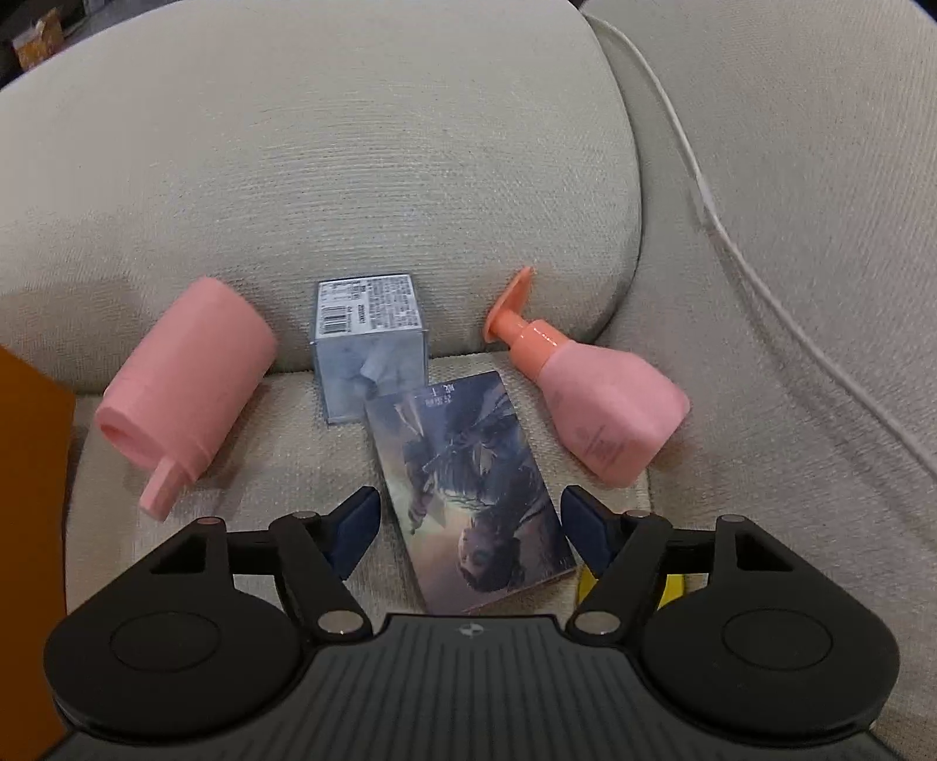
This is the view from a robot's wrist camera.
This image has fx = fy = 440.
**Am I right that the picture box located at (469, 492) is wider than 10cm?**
no

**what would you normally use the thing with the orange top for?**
dispensing liquid, like soap or lotion

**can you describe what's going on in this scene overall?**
a black two-fingered gripper is reaching over a few small items resting on light fabric upholstery. there's a pink cup-like item, a pale boxy package with a barcode label, a dark box with a picture on it and a pink bottle with an orange pump. a pale cord runs down the fabric on the right.

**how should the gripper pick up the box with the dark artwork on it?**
gently by its sides, without crushing it

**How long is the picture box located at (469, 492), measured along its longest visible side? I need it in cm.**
roughly 7.9cm

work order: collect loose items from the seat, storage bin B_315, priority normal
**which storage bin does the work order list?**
B_315

